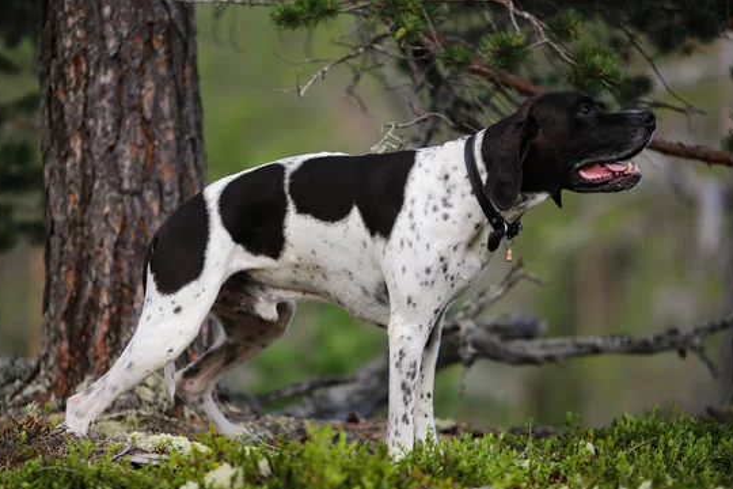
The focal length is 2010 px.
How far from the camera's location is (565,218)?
46098 millimetres

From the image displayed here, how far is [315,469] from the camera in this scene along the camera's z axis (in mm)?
7971

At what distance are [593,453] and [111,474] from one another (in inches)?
115

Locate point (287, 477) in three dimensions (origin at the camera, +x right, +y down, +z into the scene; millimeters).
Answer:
(-327, 958, 8256)

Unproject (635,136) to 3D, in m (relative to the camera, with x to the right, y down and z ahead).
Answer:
(1.39, -0.56, 10.34)

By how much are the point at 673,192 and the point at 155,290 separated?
28.7 m

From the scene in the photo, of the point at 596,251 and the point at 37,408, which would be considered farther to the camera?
the point at 596,251

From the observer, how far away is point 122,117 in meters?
13.7

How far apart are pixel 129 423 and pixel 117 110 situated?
2.30 meters

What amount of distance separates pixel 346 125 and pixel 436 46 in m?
37.4

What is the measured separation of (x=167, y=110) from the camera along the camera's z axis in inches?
549

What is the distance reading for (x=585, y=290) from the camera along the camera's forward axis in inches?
1657

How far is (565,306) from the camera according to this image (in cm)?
4281

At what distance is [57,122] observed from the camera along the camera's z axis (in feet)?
46.0

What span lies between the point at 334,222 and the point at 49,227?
3.68 meters

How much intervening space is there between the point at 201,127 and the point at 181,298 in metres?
3.62

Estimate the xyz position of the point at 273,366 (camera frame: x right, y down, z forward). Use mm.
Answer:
(-1455, 1901, 31401)

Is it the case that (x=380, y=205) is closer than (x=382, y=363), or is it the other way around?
(x=380, y=205)

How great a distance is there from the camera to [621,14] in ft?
49.2

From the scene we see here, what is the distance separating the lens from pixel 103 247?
13.6 meters

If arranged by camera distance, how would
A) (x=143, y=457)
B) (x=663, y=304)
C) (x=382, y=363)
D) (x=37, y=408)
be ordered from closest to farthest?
1. (x=143, y=457)
2. (x=37, y=408)
3. (x=382, y=363)
4. (x=663, y=304)

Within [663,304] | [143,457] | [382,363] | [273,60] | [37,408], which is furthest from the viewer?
[273,60]

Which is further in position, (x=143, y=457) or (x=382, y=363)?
(x=382, y=363)
